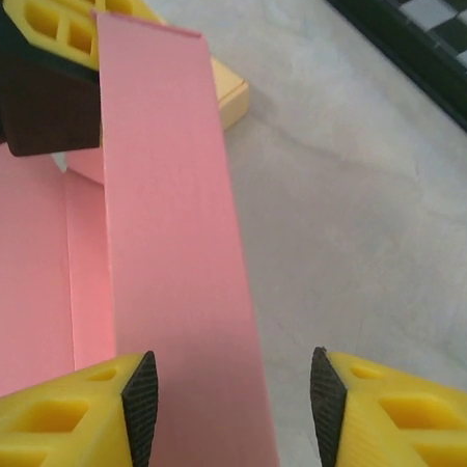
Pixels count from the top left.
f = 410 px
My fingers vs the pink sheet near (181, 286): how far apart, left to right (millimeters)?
14 millimeters to the left
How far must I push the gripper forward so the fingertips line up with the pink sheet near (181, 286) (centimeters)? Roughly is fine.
2 centimeters
